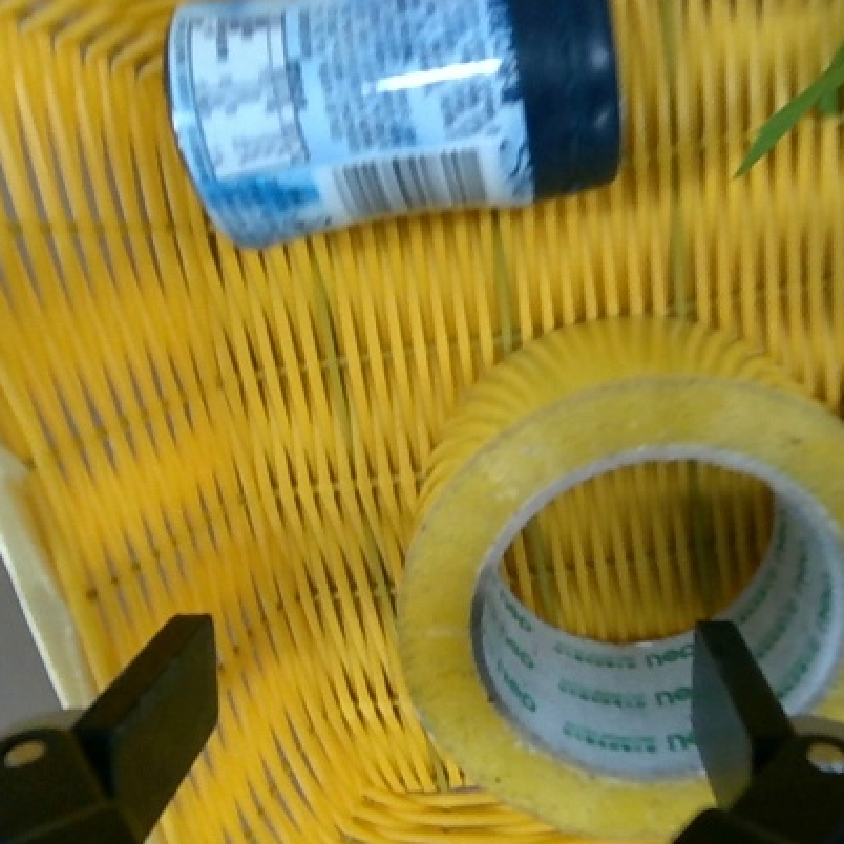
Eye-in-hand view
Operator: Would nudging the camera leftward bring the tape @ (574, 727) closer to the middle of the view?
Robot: no
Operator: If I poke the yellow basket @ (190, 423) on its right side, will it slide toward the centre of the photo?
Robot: no
